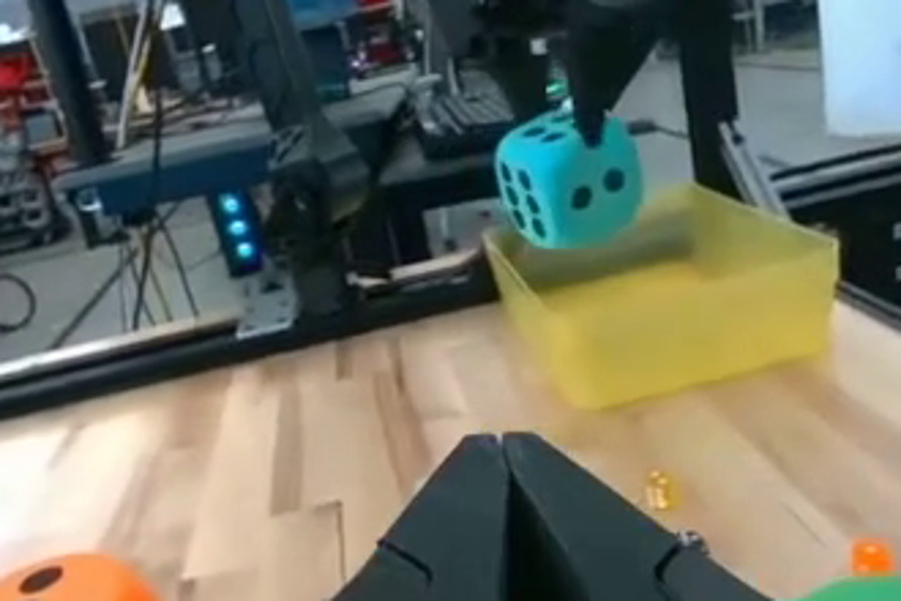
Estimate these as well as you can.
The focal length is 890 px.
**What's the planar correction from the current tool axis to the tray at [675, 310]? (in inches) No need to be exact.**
Right: 6 inches, then down: 5 inches

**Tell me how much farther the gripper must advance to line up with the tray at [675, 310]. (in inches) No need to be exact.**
Around 16 inches

